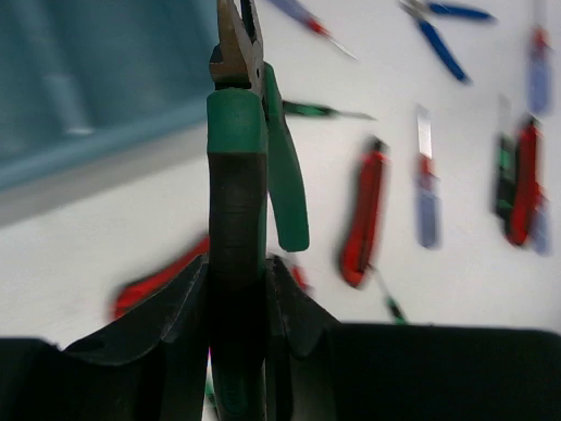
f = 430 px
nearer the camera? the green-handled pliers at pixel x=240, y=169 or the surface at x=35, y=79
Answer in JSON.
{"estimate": "green-handled pliers at pixel x=240, y=169"}
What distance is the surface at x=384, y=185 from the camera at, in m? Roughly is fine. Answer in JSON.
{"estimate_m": 0.46}
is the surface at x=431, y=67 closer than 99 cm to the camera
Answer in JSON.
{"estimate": true}
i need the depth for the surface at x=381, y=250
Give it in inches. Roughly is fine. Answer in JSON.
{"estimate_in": 19}
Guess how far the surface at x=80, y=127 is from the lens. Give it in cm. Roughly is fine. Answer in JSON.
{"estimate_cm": 33}
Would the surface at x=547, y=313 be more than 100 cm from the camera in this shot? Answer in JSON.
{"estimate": false}
